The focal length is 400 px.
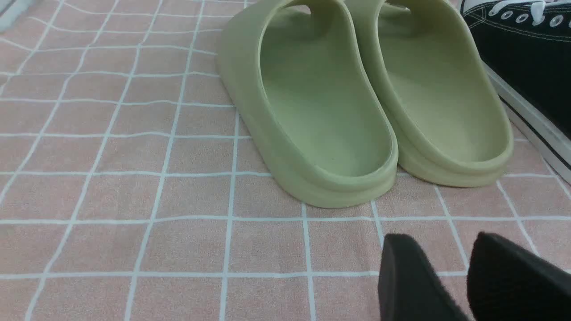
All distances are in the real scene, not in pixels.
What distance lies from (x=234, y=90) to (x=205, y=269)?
0.517ft

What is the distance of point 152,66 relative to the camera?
1.248 ft

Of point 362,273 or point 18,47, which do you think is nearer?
point 362,273

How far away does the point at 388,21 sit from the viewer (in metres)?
0.43

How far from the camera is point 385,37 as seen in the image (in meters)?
0.41

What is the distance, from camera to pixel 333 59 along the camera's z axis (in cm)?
34.5

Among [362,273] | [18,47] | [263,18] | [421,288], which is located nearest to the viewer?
[421,288]

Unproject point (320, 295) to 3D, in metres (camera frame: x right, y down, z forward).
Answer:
(0.019, 0.073, 0.226)

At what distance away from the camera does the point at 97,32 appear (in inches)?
16.49

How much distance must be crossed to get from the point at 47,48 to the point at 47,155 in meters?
0.16

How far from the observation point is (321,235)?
0.838ft

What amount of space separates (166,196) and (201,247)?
0.161 feet

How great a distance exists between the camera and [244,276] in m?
0.23

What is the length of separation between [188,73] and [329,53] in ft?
0.43

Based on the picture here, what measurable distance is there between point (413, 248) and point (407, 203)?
0.595 ft

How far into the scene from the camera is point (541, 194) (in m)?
0.29

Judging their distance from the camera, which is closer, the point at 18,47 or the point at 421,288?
the point at 421,288

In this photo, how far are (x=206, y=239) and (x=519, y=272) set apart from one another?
18.7 centimetres

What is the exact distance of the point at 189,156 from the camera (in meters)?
0.30

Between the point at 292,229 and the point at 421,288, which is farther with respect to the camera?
the point at 292,229

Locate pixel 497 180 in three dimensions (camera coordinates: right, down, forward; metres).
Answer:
(0.155, 0.011, 0.299)

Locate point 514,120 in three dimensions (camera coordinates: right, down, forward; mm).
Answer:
(194, -38, 346)

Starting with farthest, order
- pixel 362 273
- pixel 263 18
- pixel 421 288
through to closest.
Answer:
1. pixel 263 18
2. pixel 362 273
3. pixel 421 288
